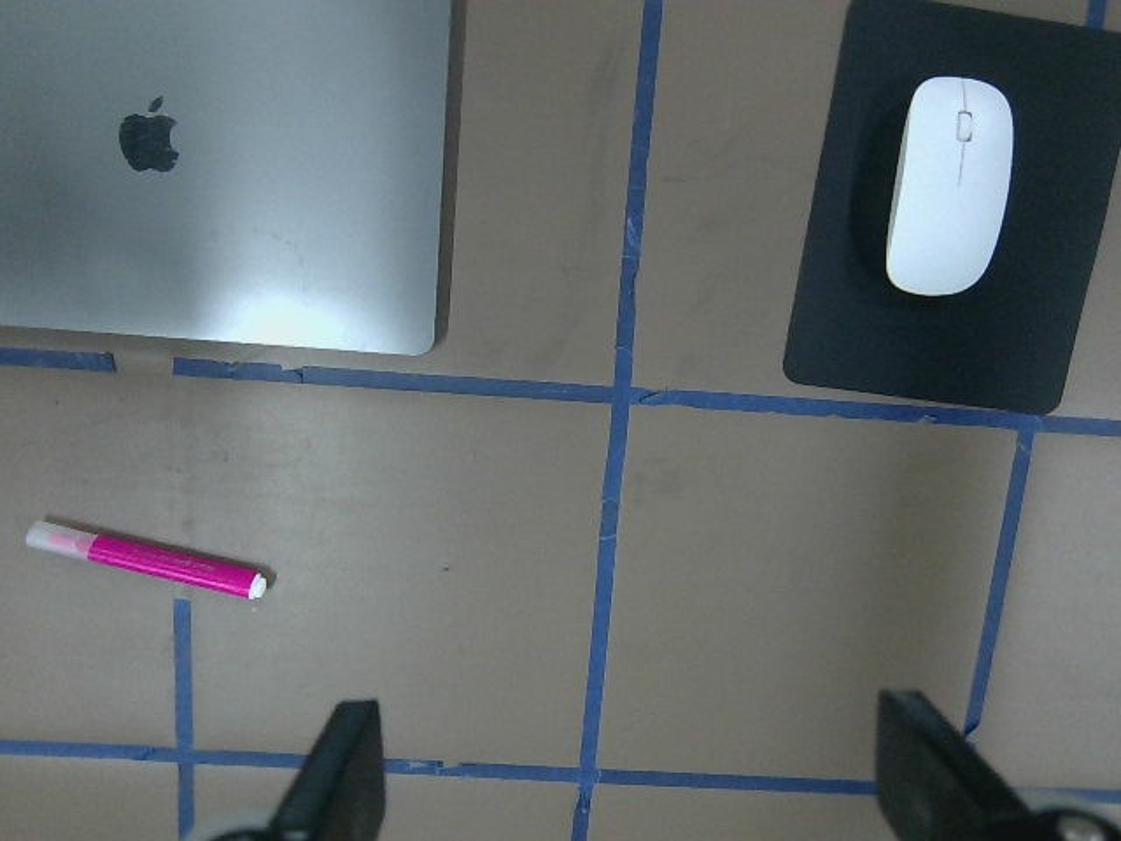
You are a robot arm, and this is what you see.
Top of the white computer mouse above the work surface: 0.023 m.
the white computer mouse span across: 0.061 m.
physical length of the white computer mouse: 0.112 m.
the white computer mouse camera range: 0.420 m.
